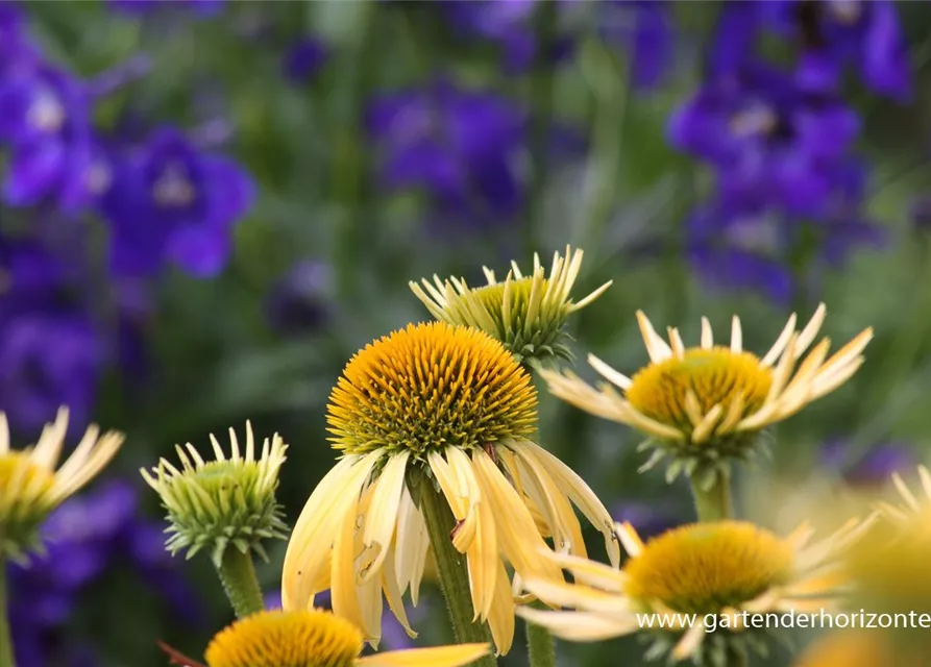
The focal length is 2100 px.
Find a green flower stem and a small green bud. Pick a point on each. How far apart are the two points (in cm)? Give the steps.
Green flower stem: pixel (241, 583), depth: about 47.9 cm
Small green bud: pixel (222, 497), depth: about 48.2 cm
Offset across the image: about 2.0 cm
Depth offset = 48.2 - 47.9 = 0.3 cm
Straight-line distance = sqrt(offset across the image^2 + depth offset^2) = sqrt(2.0^2 + 0.3^2) = 2.0 cm
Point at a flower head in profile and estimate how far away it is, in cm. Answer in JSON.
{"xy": [433, 450], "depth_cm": 48.2}
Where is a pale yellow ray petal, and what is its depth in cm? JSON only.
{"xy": [321, 527], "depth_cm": 46.5}
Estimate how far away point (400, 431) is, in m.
0.487
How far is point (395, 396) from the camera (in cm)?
49.2
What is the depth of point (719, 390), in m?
0.451
